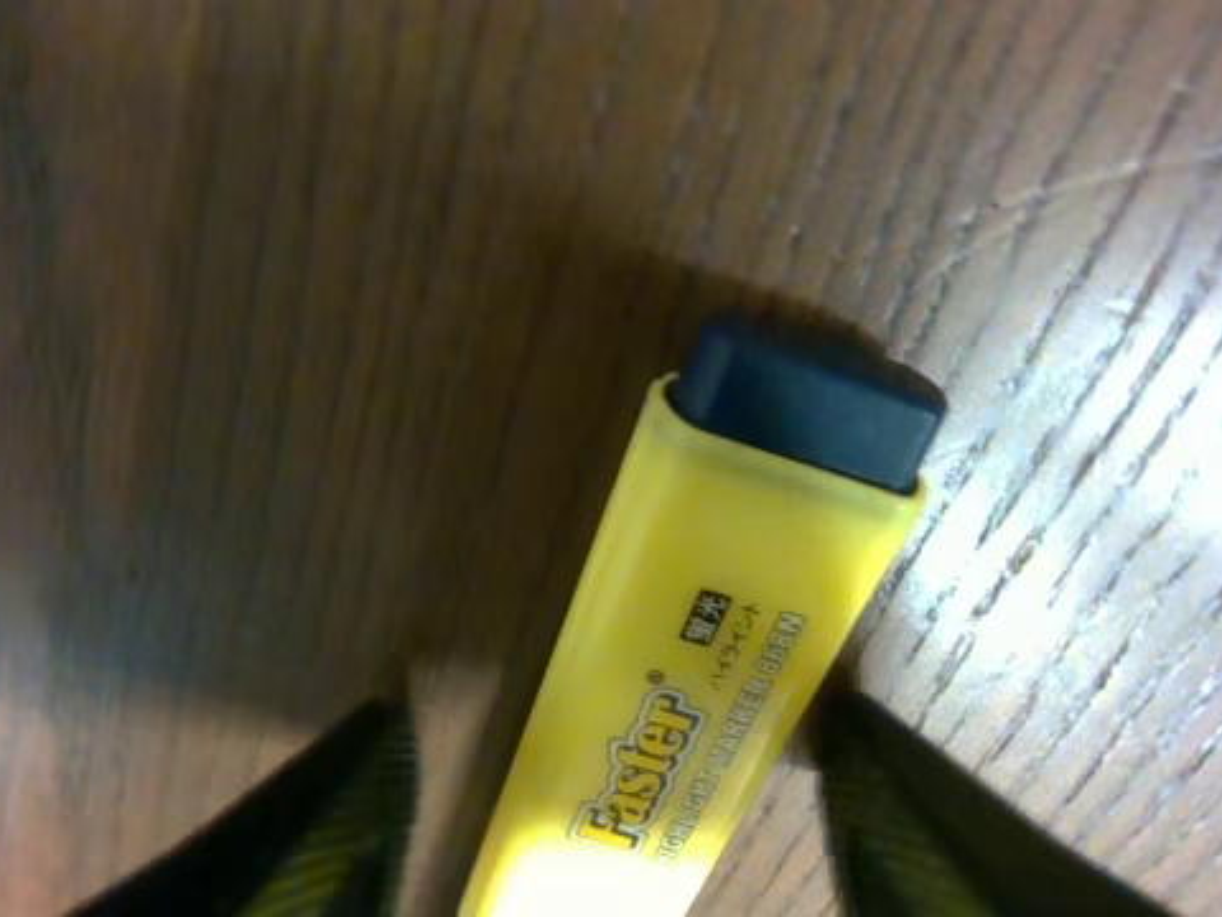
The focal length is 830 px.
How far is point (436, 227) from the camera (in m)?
0.08
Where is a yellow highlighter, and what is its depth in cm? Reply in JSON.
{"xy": [767, 492], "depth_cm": 6.7}
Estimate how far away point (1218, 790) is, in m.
0.10
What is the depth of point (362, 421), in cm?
8.4
